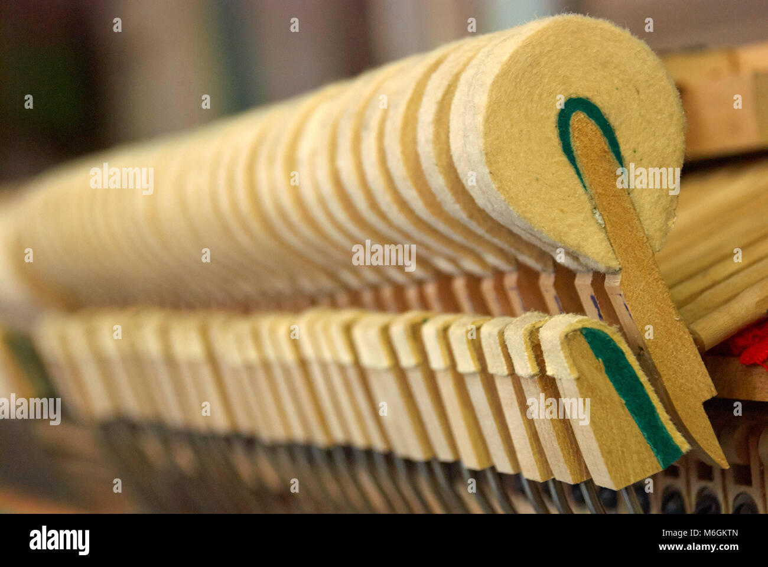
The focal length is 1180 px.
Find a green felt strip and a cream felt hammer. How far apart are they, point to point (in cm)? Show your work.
Green felt strip: pixel (634, 395), depth ≈ 15.3 cm
Cream felt hammer: pixel (531, 133), depth ≈ 15.1 cm
Offset in the image plane ≈ 3.6 cm
Depth offset = 15.3 − 15.1 = 0.2 cm
Total distance = √(offset in the image plane² + depth offset²) = √(3.6² + 0.2²) = 3.6 cm
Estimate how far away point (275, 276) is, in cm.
22.5
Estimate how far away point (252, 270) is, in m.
0.23
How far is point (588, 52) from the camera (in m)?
0.15
